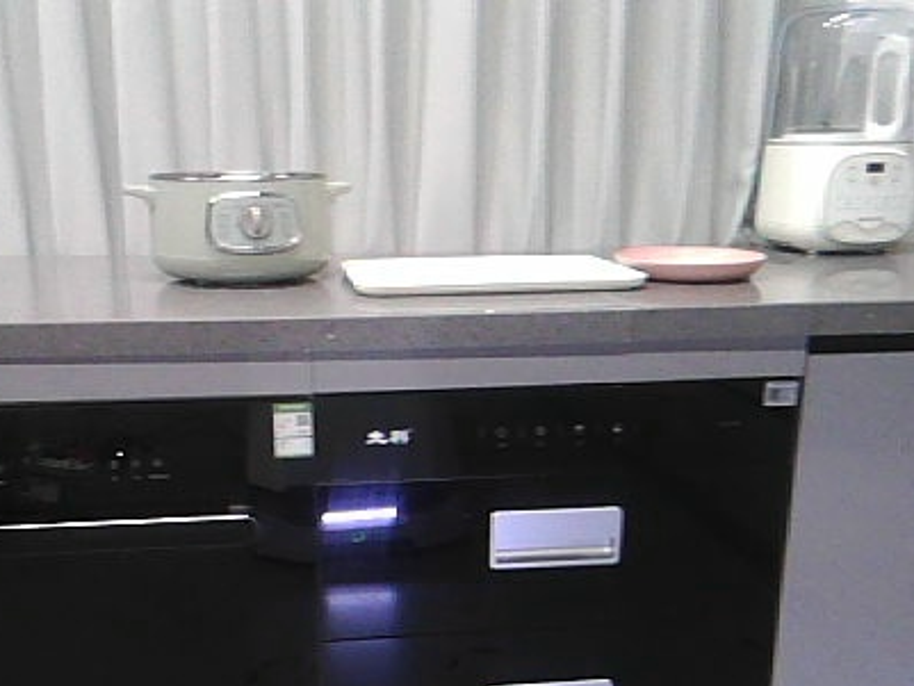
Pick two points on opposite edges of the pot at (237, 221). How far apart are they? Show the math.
Physical span ≈ 13.7 cm
Endpoints: (237, 172), (237, 283)
Span in the image = 283 − 172 = 111 px
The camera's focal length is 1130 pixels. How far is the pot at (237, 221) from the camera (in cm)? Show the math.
Depth = focal length × physical span ÷ span in the image = 1130 × 13.7 ÷ 111 = 139.5 cm
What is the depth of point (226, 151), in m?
1.77
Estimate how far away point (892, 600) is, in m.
1.49
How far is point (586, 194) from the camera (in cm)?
194.0
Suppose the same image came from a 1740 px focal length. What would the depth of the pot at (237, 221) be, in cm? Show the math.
Depth = focal length × physical span ÷ span in the image = 1740 × 13.7 ÷ 111 = 214.8 cm
